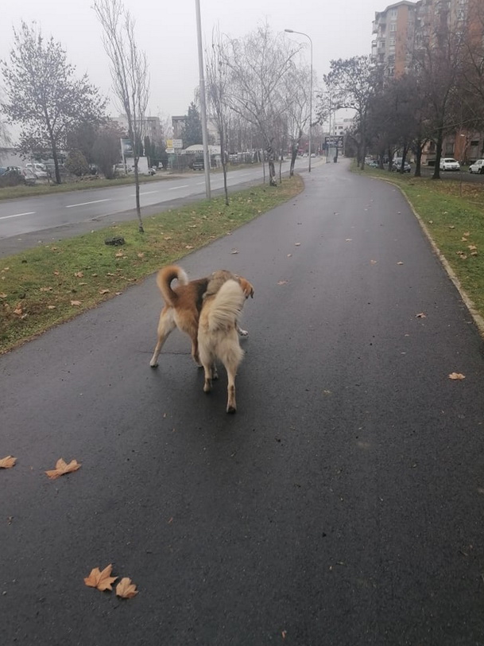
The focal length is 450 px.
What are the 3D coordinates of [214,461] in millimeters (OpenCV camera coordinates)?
(-193, 989, 3198)

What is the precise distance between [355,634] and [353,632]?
0.05 feet

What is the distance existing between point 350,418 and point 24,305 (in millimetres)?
5244

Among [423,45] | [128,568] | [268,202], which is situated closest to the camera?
[128,568]

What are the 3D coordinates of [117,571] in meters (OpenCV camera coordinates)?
(-0.66, 1.31, 2.37)

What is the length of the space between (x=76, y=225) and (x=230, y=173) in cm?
3866

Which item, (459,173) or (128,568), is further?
(459,173)

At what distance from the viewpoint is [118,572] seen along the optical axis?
2.37 m

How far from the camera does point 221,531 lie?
2.59 meters

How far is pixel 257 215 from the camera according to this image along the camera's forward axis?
16.3m

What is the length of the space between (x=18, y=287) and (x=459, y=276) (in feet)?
24.2

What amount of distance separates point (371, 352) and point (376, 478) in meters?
2.03

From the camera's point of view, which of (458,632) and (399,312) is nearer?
(458,632)

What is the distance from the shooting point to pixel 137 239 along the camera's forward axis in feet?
37.5

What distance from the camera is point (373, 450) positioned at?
325cm

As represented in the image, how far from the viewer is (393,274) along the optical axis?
785cm

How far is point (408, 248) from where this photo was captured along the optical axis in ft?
32.6

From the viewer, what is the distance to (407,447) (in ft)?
10.7

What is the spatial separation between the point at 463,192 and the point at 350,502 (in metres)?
24.8

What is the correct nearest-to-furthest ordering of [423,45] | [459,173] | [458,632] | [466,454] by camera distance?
[458,632], [466,454], [423,45], [459,173]

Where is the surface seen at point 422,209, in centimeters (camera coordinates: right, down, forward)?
(634, -398, 1567)

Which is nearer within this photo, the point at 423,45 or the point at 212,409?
the point at 212,409

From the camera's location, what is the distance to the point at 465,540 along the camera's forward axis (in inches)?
97.4
